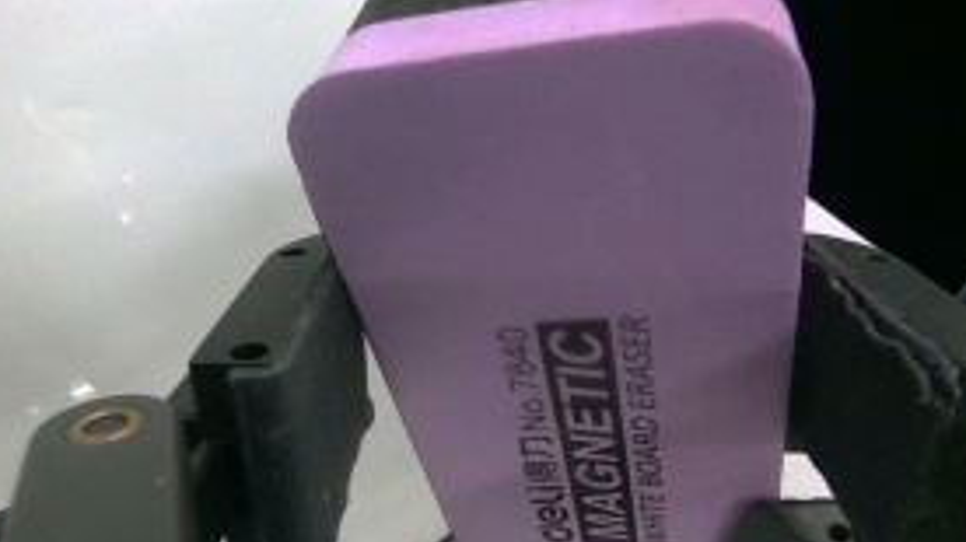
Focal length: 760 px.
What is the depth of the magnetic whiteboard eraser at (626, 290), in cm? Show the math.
True size ≈ 5.3 cm
Endpoints: (351, 290), (796, 290)
Size in the image = 796 − 351 = 445 px
Depth = focal length × true size / size in the image = 760 × 5.3 / 445 = 9.1 cm
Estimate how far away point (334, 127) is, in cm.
8.0
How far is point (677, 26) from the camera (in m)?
0.071
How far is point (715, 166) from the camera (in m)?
0.080
